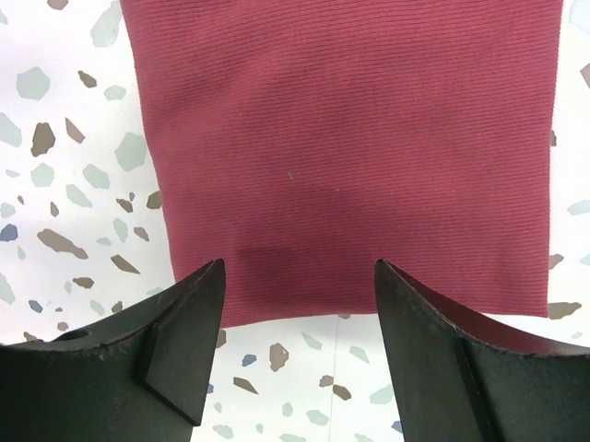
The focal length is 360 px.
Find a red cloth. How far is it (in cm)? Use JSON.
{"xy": [330, 137], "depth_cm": 15.3}
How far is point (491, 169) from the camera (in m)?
0.152
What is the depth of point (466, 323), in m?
0.083
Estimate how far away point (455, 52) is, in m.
0.141
